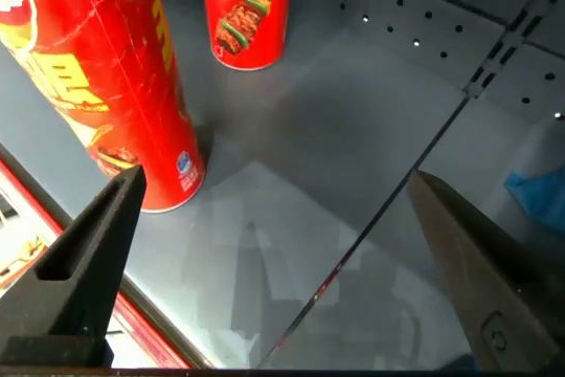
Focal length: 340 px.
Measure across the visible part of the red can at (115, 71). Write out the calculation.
Actual size ≈ 6.4 cm
Edges: (60, 115), (168, 29)
Size in pixels = √((168 − 60)² + (115 − 29)²) = 138 px
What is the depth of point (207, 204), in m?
0.26
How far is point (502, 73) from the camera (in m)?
0.26
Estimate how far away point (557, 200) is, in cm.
22.1
